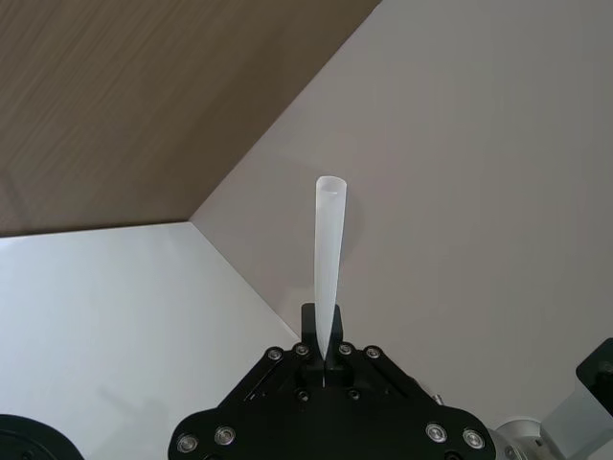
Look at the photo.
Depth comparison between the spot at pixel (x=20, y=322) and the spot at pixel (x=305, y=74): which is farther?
The spot at pixel (x=305, y=74).

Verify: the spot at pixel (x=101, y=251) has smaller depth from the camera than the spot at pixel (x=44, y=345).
No.

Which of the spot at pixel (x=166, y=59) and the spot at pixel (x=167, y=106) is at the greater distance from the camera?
The spot at pixel (x=167, y=106).

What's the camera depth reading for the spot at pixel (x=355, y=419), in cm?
11.9 centimetres.

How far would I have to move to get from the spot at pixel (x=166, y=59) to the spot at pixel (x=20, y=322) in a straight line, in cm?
27.9 centimetres.

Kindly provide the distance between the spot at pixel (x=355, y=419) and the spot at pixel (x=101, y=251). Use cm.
47.5 centimetres.

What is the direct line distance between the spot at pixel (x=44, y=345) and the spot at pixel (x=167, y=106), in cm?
27.5 centimetres.

